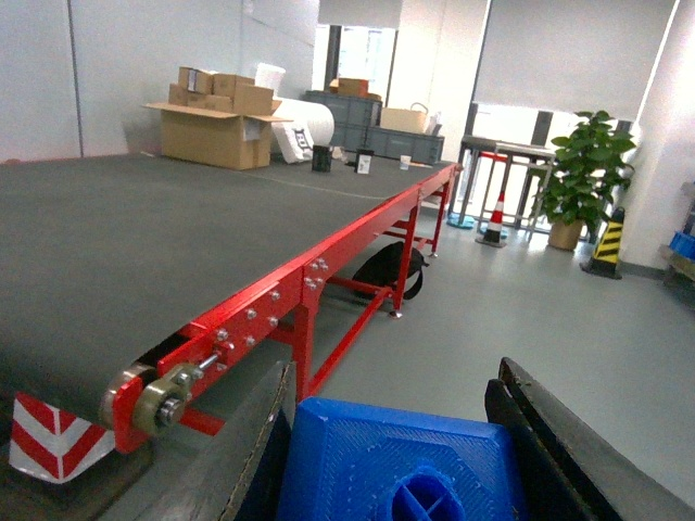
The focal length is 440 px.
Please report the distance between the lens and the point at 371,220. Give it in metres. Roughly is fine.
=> 1.51
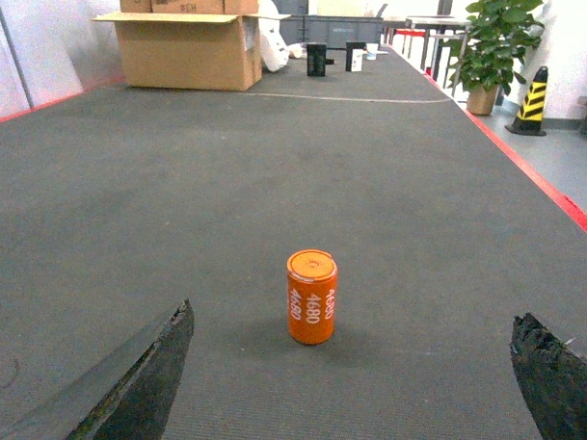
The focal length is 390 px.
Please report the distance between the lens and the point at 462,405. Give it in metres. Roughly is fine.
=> 0.31
